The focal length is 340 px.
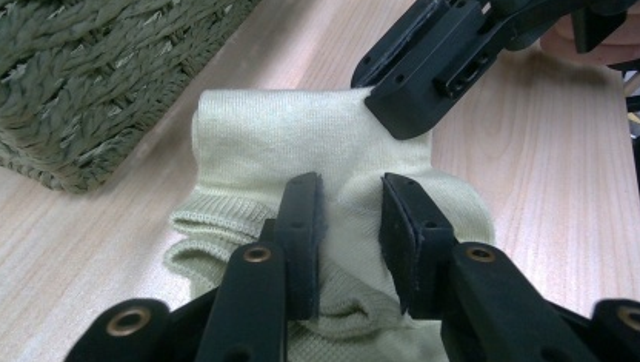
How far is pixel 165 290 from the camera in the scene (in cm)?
9.7

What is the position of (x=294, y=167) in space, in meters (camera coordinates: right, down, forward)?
(-0.007, -0.004, 0.094)

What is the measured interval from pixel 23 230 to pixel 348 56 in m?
0.142

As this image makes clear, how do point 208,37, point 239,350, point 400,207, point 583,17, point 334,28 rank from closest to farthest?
point 239,350 → point 400,207 → point 583,17 → point 208,37 → point 334,28

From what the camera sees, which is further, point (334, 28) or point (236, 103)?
point (334, 28)

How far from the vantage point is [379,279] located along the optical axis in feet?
0.294

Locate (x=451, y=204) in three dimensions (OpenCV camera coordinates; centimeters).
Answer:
(3.7, 0.7, 9.4)

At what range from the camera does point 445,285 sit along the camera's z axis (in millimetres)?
69

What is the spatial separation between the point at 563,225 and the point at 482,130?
0.052m

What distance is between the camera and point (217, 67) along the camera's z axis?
143mm

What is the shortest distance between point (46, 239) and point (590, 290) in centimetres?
18.7

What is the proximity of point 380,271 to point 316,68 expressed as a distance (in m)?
0.100

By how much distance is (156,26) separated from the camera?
105mm

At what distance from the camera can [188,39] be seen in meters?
0.122

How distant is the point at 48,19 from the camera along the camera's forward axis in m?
0.073

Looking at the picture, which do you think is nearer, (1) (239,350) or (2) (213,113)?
(1) (239,350)

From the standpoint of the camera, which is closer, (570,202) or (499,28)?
(499,28)

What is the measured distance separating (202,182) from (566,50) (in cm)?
16.8

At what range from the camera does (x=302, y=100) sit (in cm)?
8.8

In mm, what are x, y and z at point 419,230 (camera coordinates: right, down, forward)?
(20, 10, 69)

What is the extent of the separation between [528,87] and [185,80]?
6.64 inches

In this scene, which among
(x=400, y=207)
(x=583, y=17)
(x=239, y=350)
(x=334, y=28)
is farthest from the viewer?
(x=334, y=28)

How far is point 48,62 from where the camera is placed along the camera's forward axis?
0.250 ft
